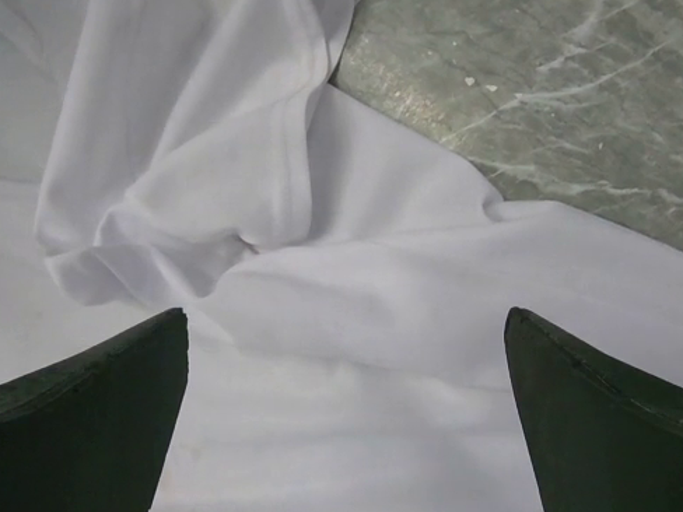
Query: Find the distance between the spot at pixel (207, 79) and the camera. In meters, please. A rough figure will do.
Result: around 0.26 m
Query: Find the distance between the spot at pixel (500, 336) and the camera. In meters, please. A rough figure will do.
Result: around 0.24 m
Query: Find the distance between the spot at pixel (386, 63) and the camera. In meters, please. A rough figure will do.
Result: around 0.27 m
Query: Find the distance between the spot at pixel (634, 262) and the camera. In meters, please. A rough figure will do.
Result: around 0.23 m
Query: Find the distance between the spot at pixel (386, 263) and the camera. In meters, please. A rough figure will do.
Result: around 0.25 m
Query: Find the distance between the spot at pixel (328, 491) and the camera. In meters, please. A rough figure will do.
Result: around 0.28 m
